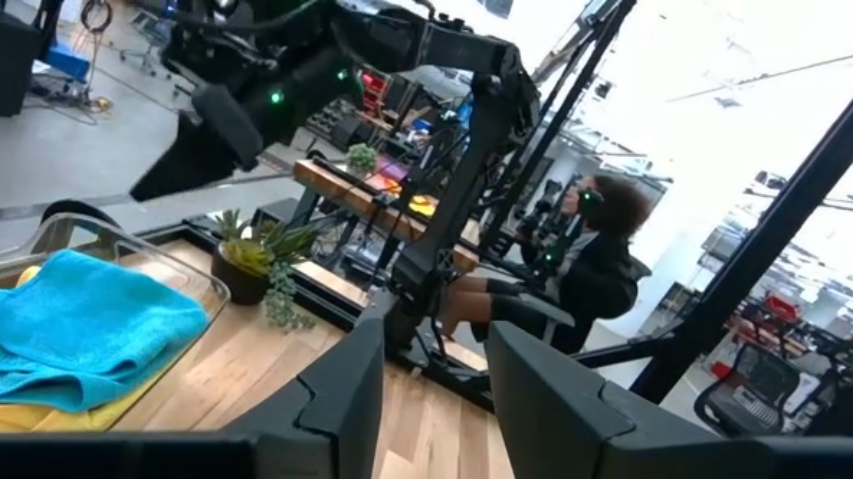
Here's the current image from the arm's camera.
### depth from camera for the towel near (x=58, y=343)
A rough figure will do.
332 mm

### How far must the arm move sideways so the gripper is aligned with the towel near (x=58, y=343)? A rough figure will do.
258 mm to the left

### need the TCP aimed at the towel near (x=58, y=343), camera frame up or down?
down

